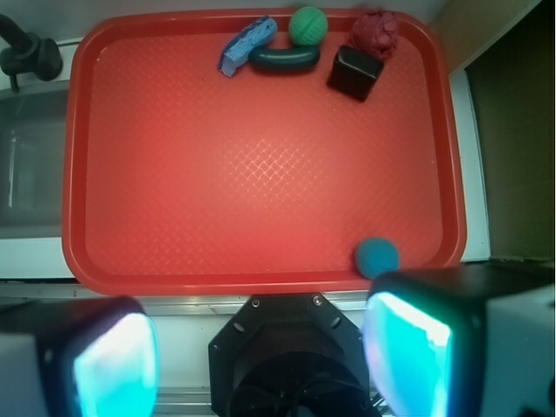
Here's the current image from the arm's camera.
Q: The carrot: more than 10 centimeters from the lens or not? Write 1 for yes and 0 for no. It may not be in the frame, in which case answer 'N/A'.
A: N/A
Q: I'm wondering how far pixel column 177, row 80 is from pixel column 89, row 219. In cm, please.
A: About 17.3 centimeters, straight-line.
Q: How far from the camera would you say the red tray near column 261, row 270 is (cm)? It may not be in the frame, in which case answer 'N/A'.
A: Depth: 28.8 centimeters.
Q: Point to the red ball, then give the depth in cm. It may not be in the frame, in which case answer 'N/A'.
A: column 375, row 32, 27.6 centimeters
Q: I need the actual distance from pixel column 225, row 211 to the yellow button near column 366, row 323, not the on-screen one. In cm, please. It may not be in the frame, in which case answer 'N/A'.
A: N/A
